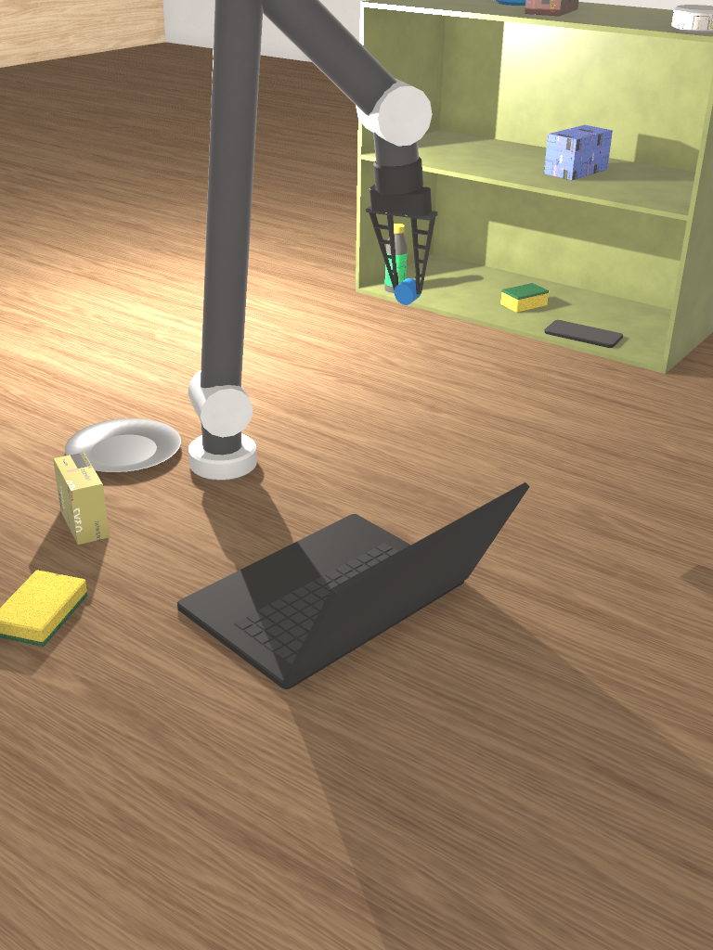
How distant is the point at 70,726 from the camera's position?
1172 millimetres

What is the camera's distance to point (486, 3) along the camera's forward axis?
208.9 cm

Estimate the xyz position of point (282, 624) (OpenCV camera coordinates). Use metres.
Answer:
(-0.091, 0.184, 1.313)

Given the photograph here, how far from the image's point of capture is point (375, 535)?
1.49 meters

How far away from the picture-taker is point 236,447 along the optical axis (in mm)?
1646

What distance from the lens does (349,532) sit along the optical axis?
4.912 feet

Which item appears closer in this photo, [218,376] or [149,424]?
[218,376]

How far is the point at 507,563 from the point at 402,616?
0.20 metres

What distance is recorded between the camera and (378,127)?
1.46m

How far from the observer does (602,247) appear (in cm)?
231.7

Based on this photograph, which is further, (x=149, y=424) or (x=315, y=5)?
(x=149, y=424)

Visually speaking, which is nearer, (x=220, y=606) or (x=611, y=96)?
(x=220, y=606)

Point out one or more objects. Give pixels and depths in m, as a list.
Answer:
- plate (124, 444): 1.727 m
- laptop (354, 610): 1.171 m

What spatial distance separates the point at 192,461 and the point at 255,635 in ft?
1.42

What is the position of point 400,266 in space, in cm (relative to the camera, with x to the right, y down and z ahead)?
(9.5, -45.1, 231.2)

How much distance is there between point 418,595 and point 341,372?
0.77 metres

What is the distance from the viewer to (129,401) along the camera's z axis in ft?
6.15

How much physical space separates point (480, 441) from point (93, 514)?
65.0cm
